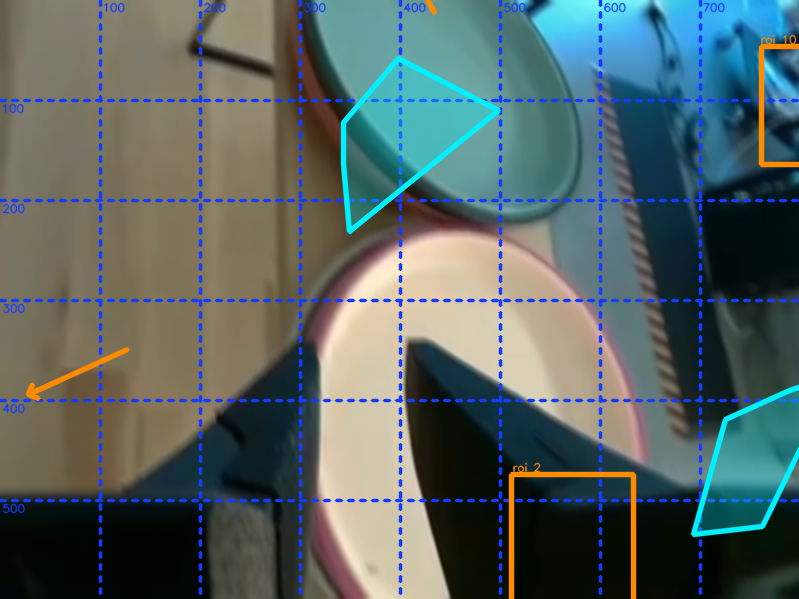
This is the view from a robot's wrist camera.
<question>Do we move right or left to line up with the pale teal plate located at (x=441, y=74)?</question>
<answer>Right</answer>
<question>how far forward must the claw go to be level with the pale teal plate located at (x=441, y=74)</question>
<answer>About 11.0 inches</answer>
